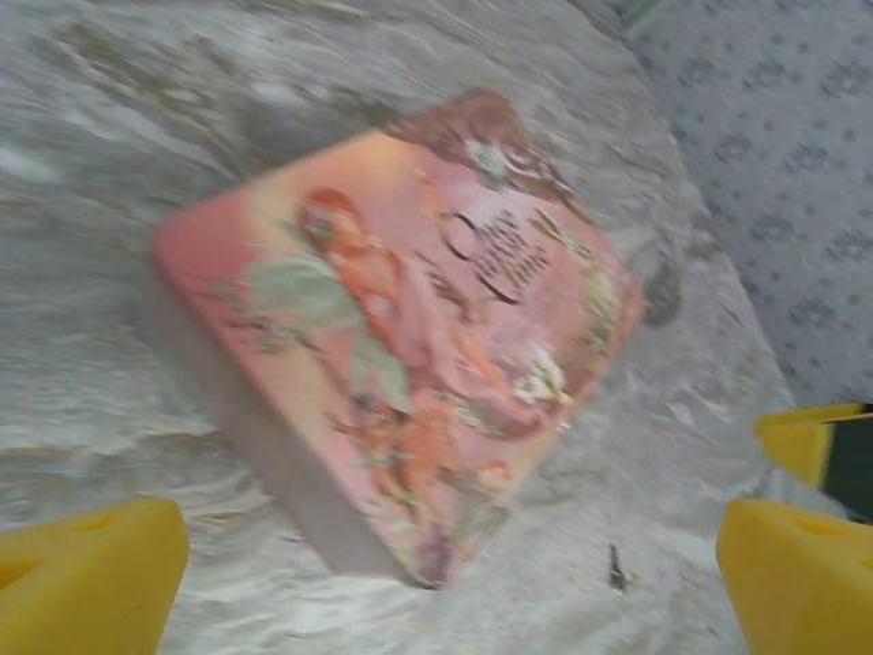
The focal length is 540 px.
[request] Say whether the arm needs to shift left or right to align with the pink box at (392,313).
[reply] Left
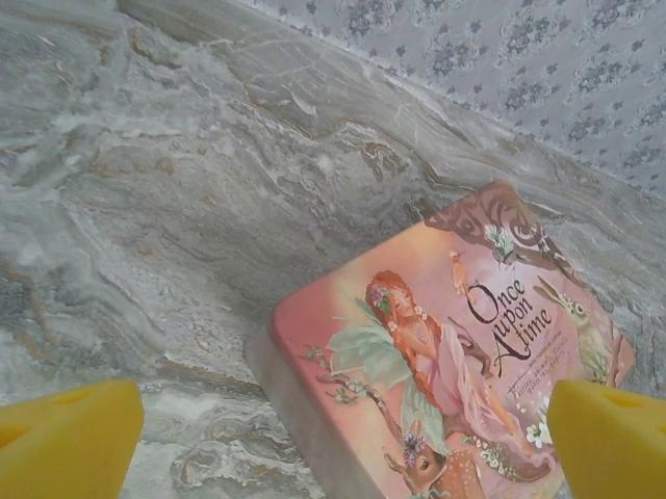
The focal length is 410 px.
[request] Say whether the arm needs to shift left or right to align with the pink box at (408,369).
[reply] Right
